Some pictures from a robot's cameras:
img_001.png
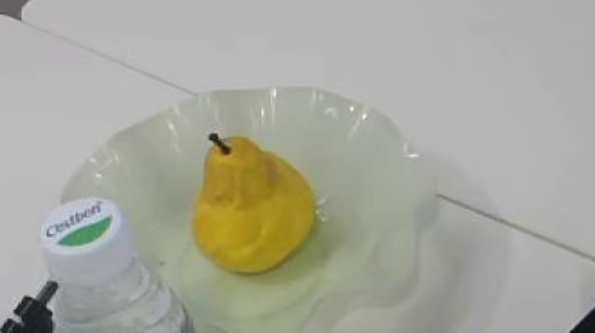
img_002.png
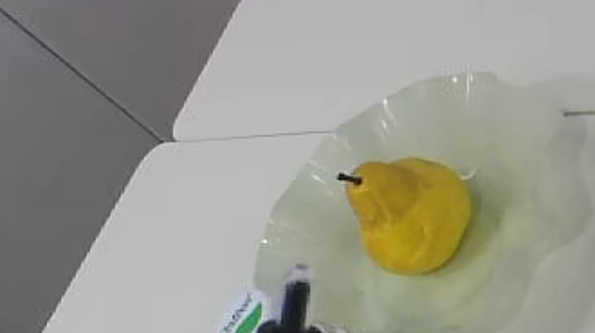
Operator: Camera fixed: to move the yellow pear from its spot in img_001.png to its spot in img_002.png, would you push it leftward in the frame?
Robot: no
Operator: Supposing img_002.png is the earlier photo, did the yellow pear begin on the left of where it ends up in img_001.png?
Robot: no
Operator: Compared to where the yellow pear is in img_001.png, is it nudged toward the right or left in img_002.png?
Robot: right
